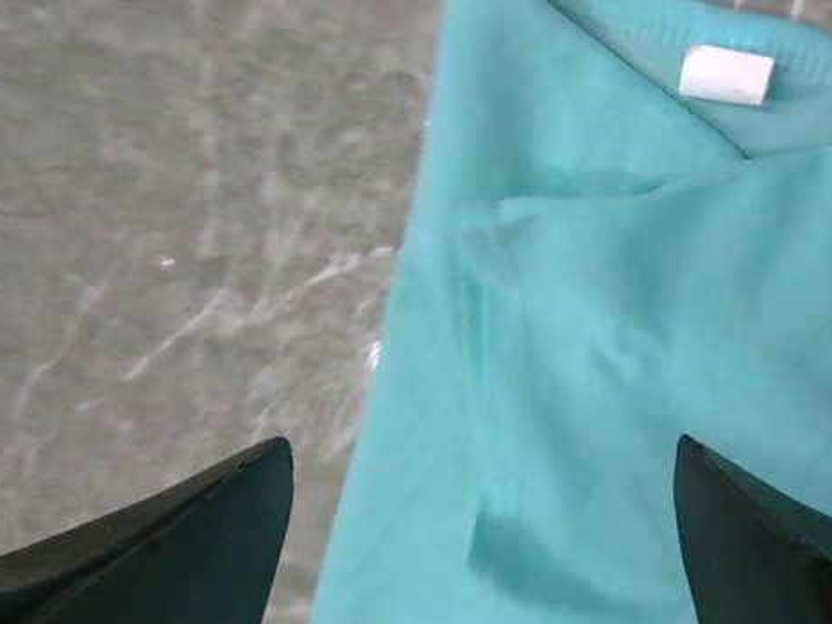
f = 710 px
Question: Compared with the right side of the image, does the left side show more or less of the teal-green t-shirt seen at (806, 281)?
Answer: Less.

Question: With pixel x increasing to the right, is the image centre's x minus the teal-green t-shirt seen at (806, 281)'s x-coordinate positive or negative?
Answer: Negative.

